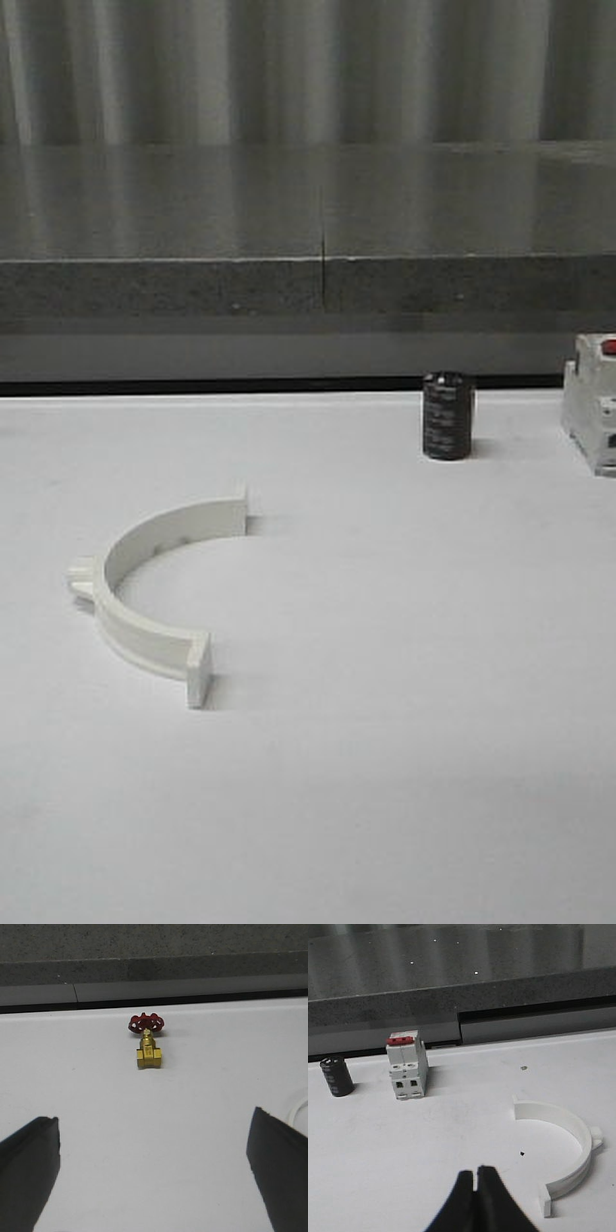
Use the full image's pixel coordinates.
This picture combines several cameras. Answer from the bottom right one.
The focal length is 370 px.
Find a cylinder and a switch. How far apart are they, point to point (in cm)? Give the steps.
Cylinder: at (336, 1077), depth: about 47.1 cm
Switch: at (407, 1065), depth: about 44.7 cm
Offset across the image: about 9.4 cm
Depth offset = 47.1 - 44.7 = 2.4 cm
Straight-line distance = sqrt(offset across the image^2 + depth offset^2) = sqrt(9.4^2 + 2.4^2) = 9.7 cm
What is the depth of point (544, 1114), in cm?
39.4
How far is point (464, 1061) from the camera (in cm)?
53.3
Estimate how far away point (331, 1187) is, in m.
0.350
